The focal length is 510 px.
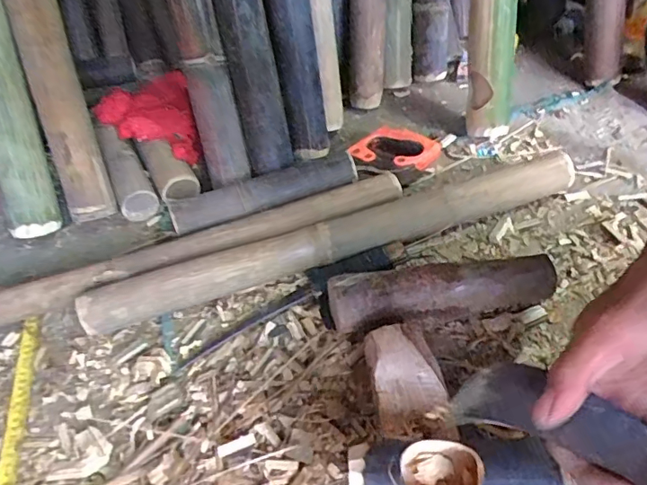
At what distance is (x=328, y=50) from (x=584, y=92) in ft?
1.51

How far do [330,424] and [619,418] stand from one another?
0.944 ft

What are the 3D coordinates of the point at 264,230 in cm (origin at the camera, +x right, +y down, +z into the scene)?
(-7.6, -1.6, 65.6)

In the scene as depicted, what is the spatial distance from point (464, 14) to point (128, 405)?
925mm

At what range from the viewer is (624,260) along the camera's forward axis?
2.055 ft

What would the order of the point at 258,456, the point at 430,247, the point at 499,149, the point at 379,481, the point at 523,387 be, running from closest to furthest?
the point at 523,387 → the point at 379,481 → the point at 258,456 → the point at 430,247 → the point at 499,149

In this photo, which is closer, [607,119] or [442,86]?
[607,119]

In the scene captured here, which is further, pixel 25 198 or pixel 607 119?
pixel 607 119

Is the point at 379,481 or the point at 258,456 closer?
the point at 379,481

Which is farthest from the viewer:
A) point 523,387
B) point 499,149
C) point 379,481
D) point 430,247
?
point 499,149

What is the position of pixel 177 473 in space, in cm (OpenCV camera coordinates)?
(-13.8, 21.9, 48.1)

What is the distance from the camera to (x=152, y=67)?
1.07m

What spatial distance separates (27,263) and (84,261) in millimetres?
77

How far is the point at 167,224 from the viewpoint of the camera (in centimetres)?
74.4

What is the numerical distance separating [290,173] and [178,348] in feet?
0.89

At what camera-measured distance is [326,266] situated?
2.097ft

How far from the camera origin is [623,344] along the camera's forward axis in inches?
10.82

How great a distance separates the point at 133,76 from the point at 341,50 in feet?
1.66

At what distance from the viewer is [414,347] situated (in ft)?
1.65

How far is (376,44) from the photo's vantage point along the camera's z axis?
86.9cm

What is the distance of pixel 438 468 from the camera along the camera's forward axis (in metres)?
0.41

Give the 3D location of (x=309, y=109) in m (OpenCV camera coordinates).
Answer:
(-0.021, -0.200, 0.763)

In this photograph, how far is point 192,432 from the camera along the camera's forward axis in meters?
0.51
